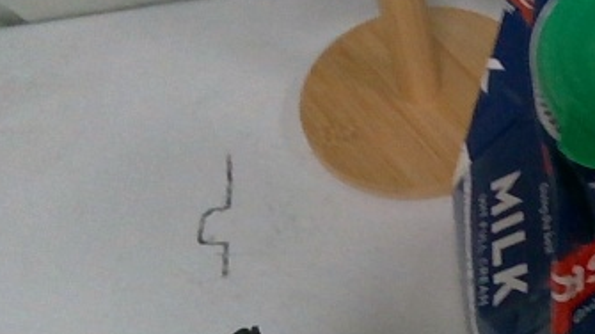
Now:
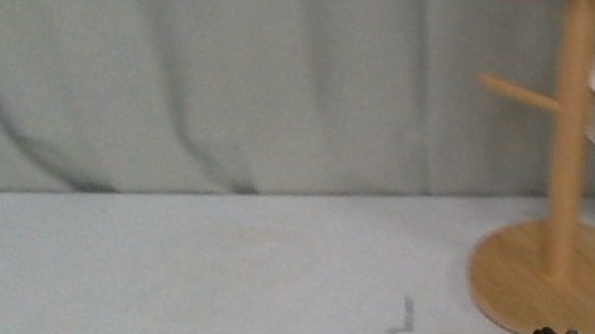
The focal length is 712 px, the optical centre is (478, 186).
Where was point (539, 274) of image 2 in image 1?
[394, 101]
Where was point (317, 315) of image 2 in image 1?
[108, 202]
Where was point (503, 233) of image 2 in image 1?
[347, 41]
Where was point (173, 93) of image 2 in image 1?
out of view
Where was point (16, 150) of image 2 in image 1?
out of view
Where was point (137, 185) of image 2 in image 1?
out of view
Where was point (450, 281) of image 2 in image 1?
[283, 122]
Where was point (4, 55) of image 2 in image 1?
out of view
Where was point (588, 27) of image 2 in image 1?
out of view
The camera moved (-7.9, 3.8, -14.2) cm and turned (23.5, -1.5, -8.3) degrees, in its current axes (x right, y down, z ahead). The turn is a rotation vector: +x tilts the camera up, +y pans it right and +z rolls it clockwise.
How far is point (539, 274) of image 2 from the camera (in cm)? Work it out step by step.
Same point in image 1: (394, 101)
Lens distortion: small
Corrected for the turn = (394, 101) rotated by (-23.5, 1.5, 8.3) degrees = (402, 388)
Parallax in x = 402 - 539 = -137 px
Pixels from centre = 402 - 478 = -76 px
Depth = (focal length * move right - pixels from centre * move ahead) / parallax = (712 * (-7.9) - (-76) * (-14.2)) / (-137) = (-5624.8 - 1079.2) / (-137) = -6704 / (-137) = 48.9 cm
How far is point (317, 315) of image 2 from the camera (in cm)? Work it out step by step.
Same point in image 1: (108, 202)
Lens distortion: small
Corrected for the turn = (108, 202) rotated by (-23.5, 1.5, 8.3) degrees = (82, 452)
Parallax in x = 82 - 317 = -235 px
Pixels from centre = 82 - 478 = -396 px
Depth = (focal length * move right - pixels from centre * move ahead) / parallax = (712 * (-7.9) - (-396) * (-14.2)) / (-235) = (-5624.8 - 5623.2) / (-235) = -11248 / (-235) = 47.9 cm
